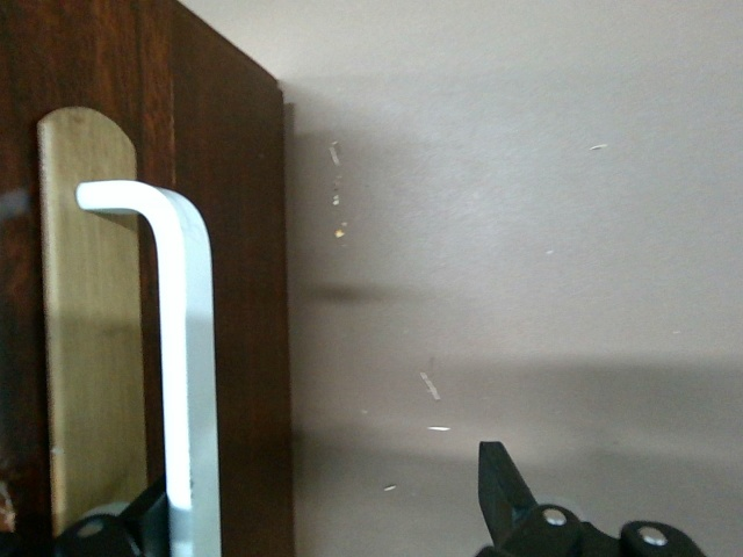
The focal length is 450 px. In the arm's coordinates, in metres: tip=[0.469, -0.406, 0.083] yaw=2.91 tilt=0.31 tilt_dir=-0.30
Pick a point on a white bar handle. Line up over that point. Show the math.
White bar handle: pixel (181, 238)
Where the gripper would land: (406, 383)
Offset right in the picture ≈ -0.026 m
Offset up in the picture ≈ 0.078 m
Picture right, in the arm's axes = (cos(yaw), sin(yaw)) = (cos(2.91), sin(2.91)) = (-0.973, 0.230)
Picture up, in the arm's axes = (-sin(yaw), cos(yaw)) = (-0.230, -0.973)
Move = offset right × picture right + offset up × picture up = -0.026 × (-0.973, 0.230) + 0.078 × (-0.230, -0.973) = (0.007, -0.082) m
New position = tip + move = (0.469, -0.406) + (0.007, -0.082) = (0.476, -0.488) m
Length of the move = √(0.007² + (-0.082)²) = 0.082 m
Lined up before moving (within 0.02 m)? 0.082 ≥ 0.02, so no
